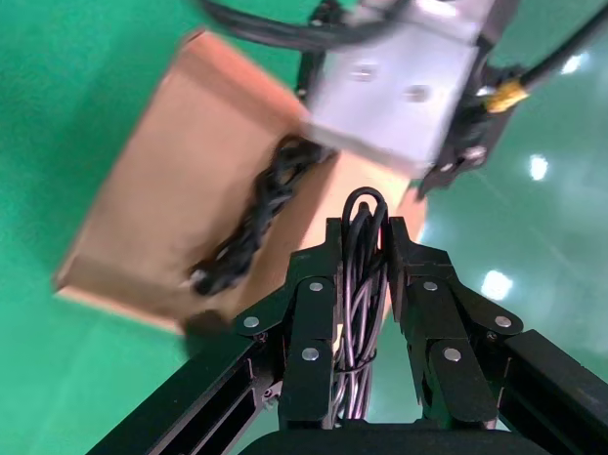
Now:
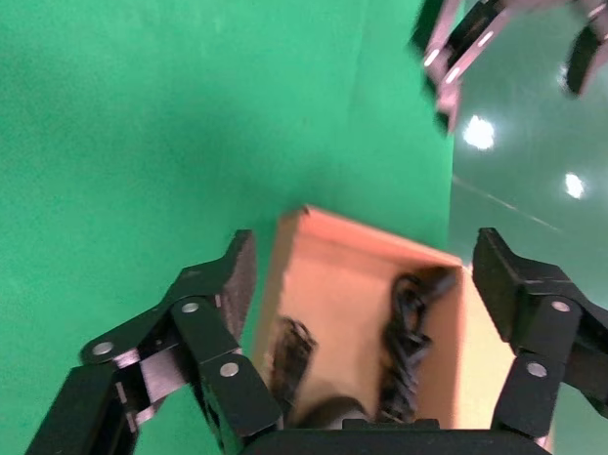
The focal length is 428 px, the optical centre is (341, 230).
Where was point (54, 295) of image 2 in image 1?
out of view
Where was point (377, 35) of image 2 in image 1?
out of view
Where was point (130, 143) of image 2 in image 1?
out of view
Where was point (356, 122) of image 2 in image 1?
out of view
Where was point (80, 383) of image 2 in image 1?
on the gripper
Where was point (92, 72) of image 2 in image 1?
out of view
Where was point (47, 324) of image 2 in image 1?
out of view
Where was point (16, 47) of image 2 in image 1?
out of view
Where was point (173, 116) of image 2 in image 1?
out of view
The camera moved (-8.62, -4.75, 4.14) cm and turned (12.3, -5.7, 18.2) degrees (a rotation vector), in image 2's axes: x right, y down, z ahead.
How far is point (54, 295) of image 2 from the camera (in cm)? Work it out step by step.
In image 1: out of view, so can't triangulate
Estimated depth ≈ 29.1 cm
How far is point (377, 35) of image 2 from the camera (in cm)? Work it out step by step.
In image 1: out of view, so can't triangulate
Estimated depth ≈ 51.9 cm
